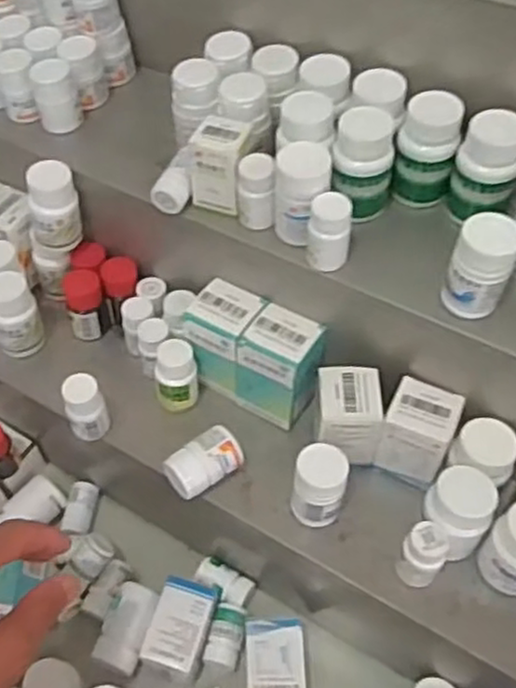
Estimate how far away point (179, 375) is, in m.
0.52
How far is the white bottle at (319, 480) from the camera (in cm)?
47.1
